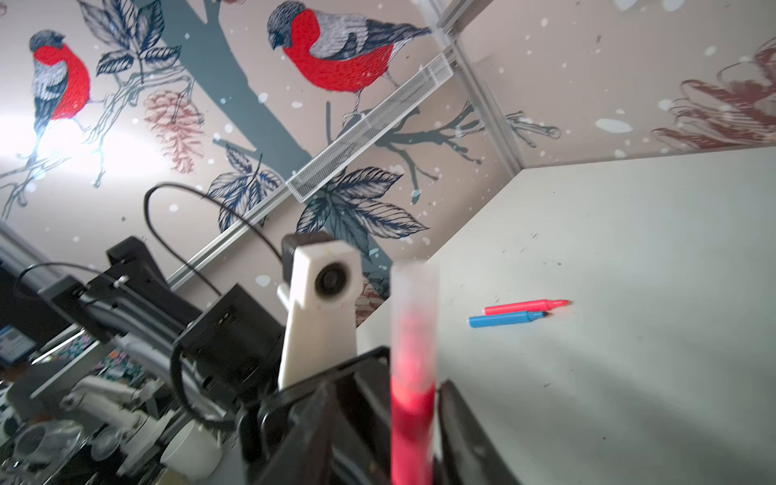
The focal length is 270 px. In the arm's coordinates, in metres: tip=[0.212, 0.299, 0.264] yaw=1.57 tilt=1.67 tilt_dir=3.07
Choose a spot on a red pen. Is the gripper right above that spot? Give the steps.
Red pen: pixel (524, 306)
Spot straight below the gripper: (387, 397)
Offset right in the picture ≈ 0.093 m
Offset up in the picture ≈ 0.268 m
Picture right, in the arm's axes = (cos(yaw), sin(yaw)) = (cos(1.57), sin(1.57)) = (0.001, 1.000)
Picture up, in the arm's axes = (-sin(yaw), cos(yaw)) = (-1.000, 0.001)
Move = offset right × picture right + offset up × picture up = 0.093 × (0.001, 1.000) + 0.268 × (-1.000, 0.001) = (-0.268, 0.093) m
Goal = tip + move = (0.212, 0.299) + (-0.268, 0.093) = (-0.056, 0.392) m
Length of the move = √((-0.268)² + 0.093²) = 0.284 m
Lined up (within 0.02 m)? 0.284 ≥ 0.02, so no
